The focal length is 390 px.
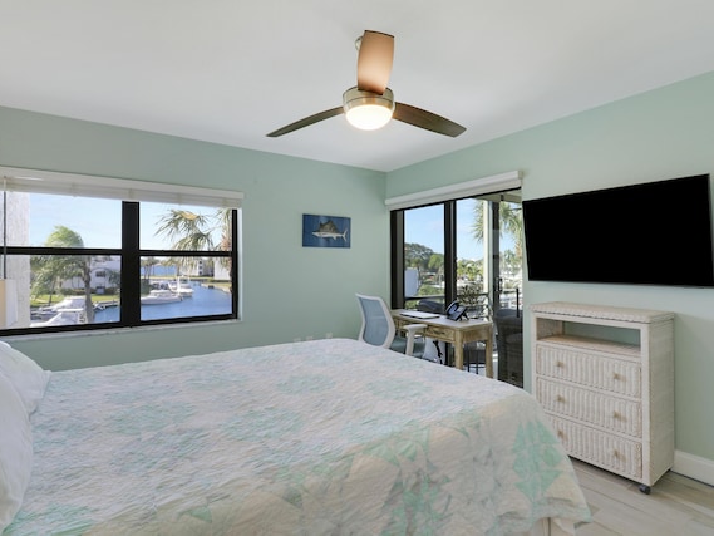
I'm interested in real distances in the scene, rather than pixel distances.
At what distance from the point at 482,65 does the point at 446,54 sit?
269mm

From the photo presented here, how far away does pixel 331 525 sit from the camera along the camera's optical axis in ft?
3.44

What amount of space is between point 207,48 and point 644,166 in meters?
2.79

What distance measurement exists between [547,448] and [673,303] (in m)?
1.60

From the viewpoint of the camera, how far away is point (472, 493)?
4.36ft

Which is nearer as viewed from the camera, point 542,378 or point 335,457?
point 335,457

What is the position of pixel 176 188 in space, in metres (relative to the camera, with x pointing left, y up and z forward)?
(1.59, 0.70, 3.43)

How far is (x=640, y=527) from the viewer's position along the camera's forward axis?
6.37 ft

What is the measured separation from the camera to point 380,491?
45.2 inches

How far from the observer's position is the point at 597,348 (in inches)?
98.0

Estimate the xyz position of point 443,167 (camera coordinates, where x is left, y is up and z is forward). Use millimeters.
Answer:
(-893, 1036, 4042)

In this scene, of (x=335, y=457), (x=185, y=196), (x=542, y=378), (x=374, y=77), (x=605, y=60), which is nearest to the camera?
(x=335, y=457)

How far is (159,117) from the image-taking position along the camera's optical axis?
119 inches

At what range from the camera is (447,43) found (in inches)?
79.6

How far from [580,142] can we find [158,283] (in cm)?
369

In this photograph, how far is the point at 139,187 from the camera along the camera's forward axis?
129 inches

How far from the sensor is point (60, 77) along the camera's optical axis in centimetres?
238

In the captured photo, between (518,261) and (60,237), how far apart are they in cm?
408

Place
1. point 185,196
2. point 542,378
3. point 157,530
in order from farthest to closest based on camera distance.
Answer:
point 185,196
point 542,378
point 157,530

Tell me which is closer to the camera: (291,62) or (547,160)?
(291,62)

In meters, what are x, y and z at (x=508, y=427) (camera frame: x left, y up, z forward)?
(-0.58, -0.61, 1.51)

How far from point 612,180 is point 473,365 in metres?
2.37

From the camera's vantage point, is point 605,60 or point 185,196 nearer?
point 605,60
